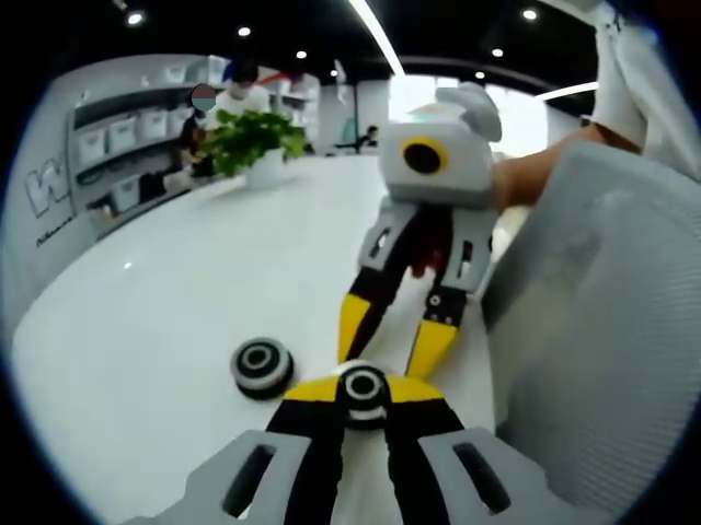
Check if the spot at x=183, y=260 is closer to camera than the spot at x=340, y=277.
no
Find the real distance, not the image one, between the spot at x=183, y=260 and the spot at x=267, y=354.
Close to 0.279 metres.
The spot at x=356, y=325 closer than 0.09 metres to the lens?
no
The spot at x=302, y=80 or the spot at x=267, y=354: which one is farther away from the camera?
Farther: the spot at x=302, y=80
Need depth of the spot at x=349, y=244 from the camera.
Around 0.315 metres.
Estimate the real-world distance between the spot at x=349, y=244 and the spot at x=340, y=277.
0.079 metres
Estimate how far from the lens the spot at x=215, y=350 is.
I'd say 0.159 metres.
How far apart, point to point, are the spot at x=215, y=350 and the spot at x=356, y=325?
About 0.123 metres.
